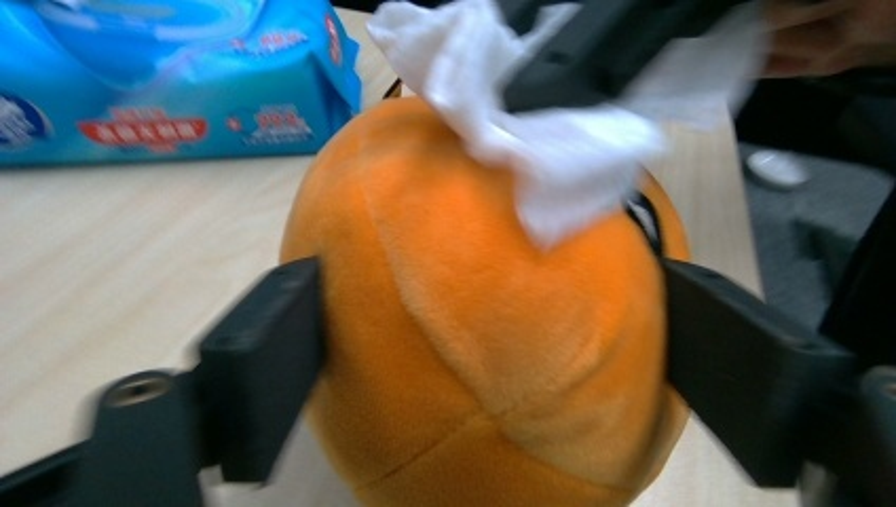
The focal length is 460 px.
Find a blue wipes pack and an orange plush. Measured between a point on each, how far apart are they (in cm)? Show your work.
Blue wipes pack: at (144, 79), depth ≈ 22.4 cm
Orange plush: at (495, 402), depth ≈ 7.0 cm
Gap across the image ≈ 19.0 cm
Depth gap = 22.4 - 7.0 = 15.4 cm
Distance = √(gap across the image² + depth gap²) = √(19.0² + 15.4²) = 24.5 cm
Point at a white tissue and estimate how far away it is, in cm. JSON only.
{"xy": [577, 153], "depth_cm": 8.2}
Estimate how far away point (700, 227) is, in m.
0.248
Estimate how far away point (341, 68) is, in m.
0.268
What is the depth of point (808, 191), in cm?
146.8
